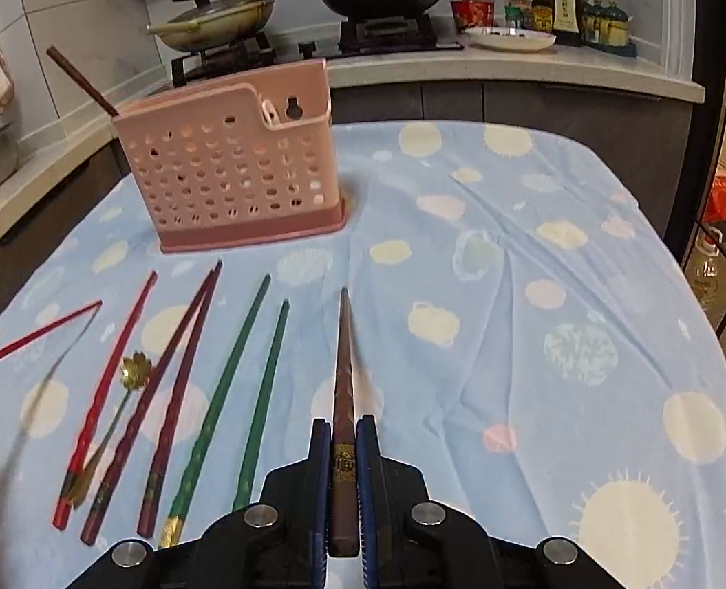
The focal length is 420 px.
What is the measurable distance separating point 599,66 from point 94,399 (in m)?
0.963

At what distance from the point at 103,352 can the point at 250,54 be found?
972 mm

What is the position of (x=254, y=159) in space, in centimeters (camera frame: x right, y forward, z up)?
(-8.8, 33.3, 11.2)

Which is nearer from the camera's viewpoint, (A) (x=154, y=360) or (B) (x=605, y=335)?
(B) (x=605, y=335)

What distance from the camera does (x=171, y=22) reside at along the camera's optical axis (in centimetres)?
85.5

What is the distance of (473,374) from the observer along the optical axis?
0.244 meters

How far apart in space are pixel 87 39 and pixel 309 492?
1281mm

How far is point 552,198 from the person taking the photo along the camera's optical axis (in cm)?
39.6

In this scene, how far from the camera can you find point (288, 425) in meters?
0.231

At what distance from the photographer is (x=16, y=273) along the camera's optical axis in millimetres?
559

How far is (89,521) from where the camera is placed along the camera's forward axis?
0.600 ft

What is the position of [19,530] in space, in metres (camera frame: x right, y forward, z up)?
(-0.221, 0.175, -0.147)

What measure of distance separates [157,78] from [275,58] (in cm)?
61.0

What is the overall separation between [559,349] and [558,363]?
1.3 cm

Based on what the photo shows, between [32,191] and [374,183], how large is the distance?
0.620m

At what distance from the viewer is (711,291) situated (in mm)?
1036

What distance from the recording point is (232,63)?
3.118 ft

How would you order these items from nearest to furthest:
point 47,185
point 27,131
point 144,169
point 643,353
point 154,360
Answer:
point 643,353
point 154,360
point 144,169
point 47,185
point 27,131

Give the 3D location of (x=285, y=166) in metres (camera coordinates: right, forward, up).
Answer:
(-0.063, 0.340, 0.107)

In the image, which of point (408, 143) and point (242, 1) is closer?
point (408, 143)

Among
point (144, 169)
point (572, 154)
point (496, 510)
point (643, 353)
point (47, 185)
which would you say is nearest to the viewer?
point (496, 510)

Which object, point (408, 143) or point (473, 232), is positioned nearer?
point (473, 232)

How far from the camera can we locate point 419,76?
729mm
